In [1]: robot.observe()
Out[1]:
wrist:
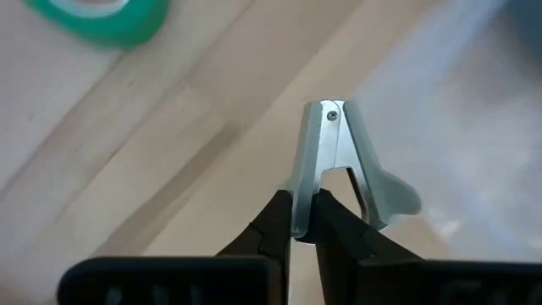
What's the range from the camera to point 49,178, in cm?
14.8 cm
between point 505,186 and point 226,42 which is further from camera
point 505,186
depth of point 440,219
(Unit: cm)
20.9 cm
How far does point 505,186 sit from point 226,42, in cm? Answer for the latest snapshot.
24.3 cm
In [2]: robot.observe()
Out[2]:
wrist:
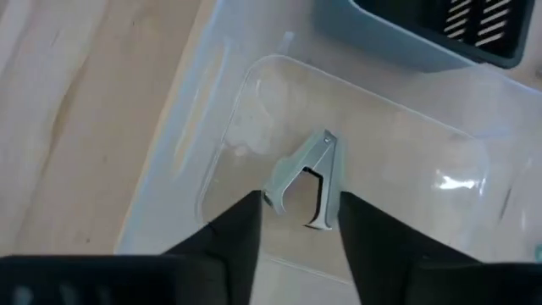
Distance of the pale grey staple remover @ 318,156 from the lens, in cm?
15.1 cm
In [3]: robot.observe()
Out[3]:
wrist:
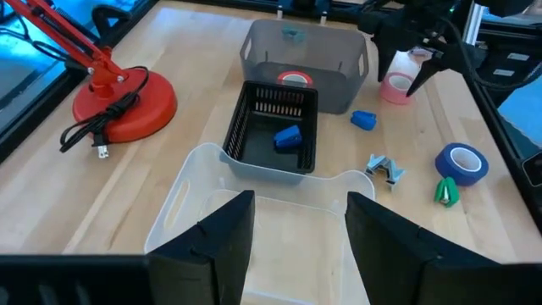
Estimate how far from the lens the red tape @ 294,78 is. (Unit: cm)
45.6 cm
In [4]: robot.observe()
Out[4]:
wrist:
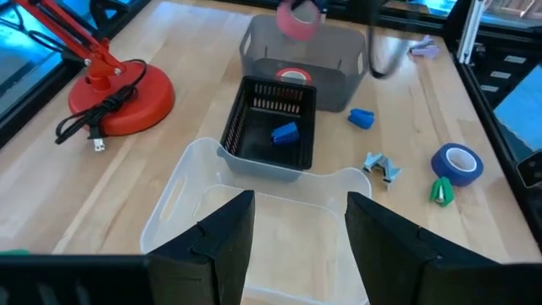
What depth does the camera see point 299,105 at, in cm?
43.4 cm
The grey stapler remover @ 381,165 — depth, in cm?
38.4 cm
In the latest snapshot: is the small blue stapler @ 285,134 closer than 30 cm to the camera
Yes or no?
no
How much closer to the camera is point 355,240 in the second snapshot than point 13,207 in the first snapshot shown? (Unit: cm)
5.8 cm
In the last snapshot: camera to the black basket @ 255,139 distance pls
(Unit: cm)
41.0 cm
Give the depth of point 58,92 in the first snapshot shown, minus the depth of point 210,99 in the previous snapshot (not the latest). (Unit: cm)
-32.5 cm
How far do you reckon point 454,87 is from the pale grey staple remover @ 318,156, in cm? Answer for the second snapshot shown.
11.8 cm
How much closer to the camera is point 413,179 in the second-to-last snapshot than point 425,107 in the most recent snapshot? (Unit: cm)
10.6 cm
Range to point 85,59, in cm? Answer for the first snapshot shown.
14.6 cm
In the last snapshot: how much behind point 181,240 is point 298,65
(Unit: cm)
46.9 cm
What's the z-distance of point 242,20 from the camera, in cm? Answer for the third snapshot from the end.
16.8 cm
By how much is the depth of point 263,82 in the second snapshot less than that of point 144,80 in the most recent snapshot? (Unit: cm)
26.3 cm
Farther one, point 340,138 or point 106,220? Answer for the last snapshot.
point 340,138
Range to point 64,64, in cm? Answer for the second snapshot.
15.1 cm
